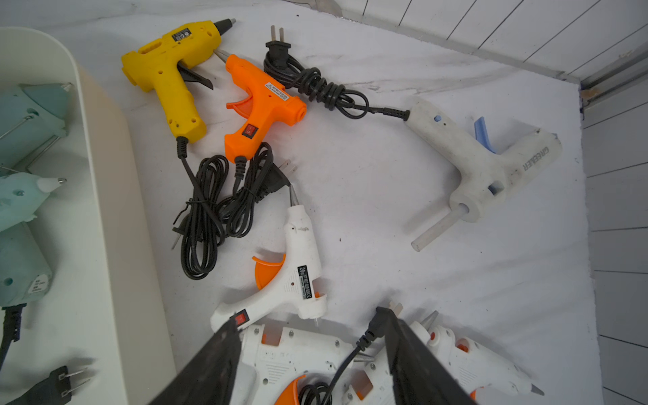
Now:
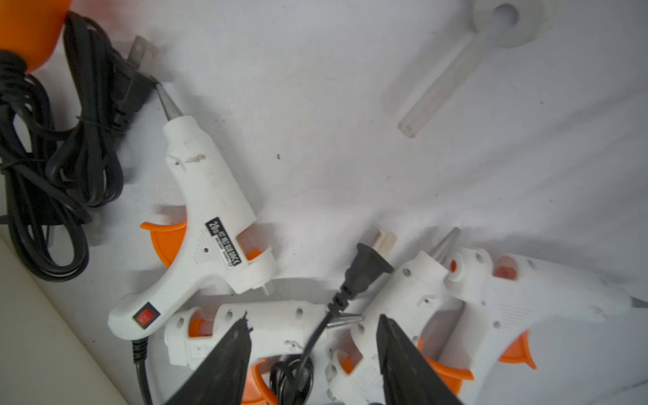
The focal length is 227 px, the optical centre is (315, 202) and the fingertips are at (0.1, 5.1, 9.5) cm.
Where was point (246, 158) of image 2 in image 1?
[323, 235]
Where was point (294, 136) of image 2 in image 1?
[351, 231]
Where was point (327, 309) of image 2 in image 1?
[355, 345]
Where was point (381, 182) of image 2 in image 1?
[395, 271]
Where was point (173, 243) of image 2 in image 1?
[267, 274]
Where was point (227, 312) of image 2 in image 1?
[289, 332]
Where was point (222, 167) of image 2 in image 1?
[313, 237]
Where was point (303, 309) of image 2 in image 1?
[339, 342]
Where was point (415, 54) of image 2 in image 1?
[421, 209]
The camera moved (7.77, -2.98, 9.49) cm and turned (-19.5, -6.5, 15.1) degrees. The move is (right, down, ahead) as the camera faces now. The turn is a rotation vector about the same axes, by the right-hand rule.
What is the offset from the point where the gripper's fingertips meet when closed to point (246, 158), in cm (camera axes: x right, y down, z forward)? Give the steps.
Match in image 1: (323, 235)
Lens distortion: small
Without the rotation = (323, 235) rotated by (19.5, 6.5, -15.1) degrees = (347, 151)
Parallax in x = 347 - 246 = 101 px
Pixels from centre = 347 - 315 = 32 px
Depth = (focal length · move right - pixels from centre · move ahead) / parallax = (227 · 7.77 - 32 · 9.49) / 101 = (1763.79 - 303.68) / 101 = 1460.11 / 101 = 14.5 cm
Right of the camera ≈ -4.4 cm
Down from the camera ≈ -2.6 cm
From the fingertips = (right, down, depth) - fingertips = (-4.4, -2.6, 14.5) - (0.1, 5.1, 9.5) = (-4.5, -7.7, 5.0) cm
Would closing now pinch that exact spot? no
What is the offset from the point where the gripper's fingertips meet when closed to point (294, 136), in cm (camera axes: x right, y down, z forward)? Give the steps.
Match in image 1: (351, 231)
Lens distortion: small
Without the rotation = (351, 231) rotated by (19.5, 6.5, -15.1) degrees = (375, 139)
Parallax in x = 375 - 294 = 81 px
Pixels from centre = 375 - 315 = 60 px
Depth = (focal length · move right - pixels from centre · move ahead) / parallax = (227 · 7.77 - 60 · 9.49) / 81 = (1763.79 - 569.4) / 81 = 1194.39 / 81 = 14.7 cm
Right of the camera ≈ -1.4 cm
Down from the camera ≈ -4.0 cm
From the fingertips = (right, down, depth) - fingertips = (-1.4, -4.0, 14.7) - (0.1, 5.1, 9.5) = (-1.5, -9.1, 5.2) cm
Would closing now pinch that exact spot? no
